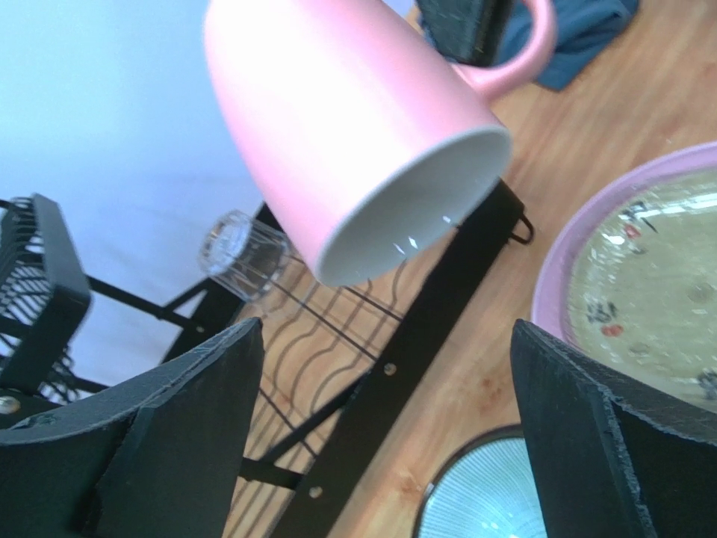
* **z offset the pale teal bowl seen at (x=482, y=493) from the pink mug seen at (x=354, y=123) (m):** 0.106
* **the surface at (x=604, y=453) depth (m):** 0.081
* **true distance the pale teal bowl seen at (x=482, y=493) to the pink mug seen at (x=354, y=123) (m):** 0.200
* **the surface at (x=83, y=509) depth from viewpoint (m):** 0.064
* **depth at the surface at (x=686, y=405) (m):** 0.082
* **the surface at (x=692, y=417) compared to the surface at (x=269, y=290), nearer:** surface at (x=692, y=417)
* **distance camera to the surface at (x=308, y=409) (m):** 0.444
